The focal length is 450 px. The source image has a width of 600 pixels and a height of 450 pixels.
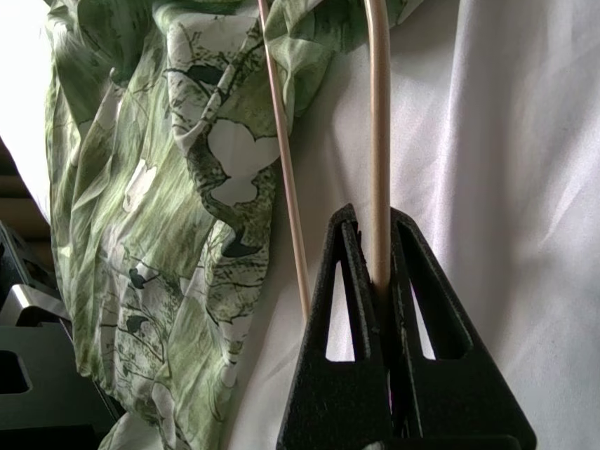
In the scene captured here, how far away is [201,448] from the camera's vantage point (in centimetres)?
25.1

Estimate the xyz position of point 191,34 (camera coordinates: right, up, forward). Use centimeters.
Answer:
(-5.3, 9.2, 22.3)

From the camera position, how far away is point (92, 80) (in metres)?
0.389

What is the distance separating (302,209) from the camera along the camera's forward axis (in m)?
0.200

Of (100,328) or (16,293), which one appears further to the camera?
(16,293)

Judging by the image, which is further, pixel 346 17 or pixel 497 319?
pixel 346 17

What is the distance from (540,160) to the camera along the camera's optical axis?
0.390 feet

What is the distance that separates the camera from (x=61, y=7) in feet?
1.385

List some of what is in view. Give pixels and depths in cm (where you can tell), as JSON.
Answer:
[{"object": "hanger", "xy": [377, 124]}, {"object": "shirt", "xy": [166, 194], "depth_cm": 27.8}]

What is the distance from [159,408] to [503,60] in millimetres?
291

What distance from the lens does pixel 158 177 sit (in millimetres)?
292

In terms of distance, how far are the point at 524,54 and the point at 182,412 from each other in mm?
253

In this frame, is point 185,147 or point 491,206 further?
point 185,147

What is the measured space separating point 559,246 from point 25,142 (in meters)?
0.706

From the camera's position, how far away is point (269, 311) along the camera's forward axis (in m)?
0.216

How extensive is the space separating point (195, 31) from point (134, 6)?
0.109 metres

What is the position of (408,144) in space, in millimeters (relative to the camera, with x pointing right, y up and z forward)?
(38, 28, 155)

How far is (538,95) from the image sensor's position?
120mm
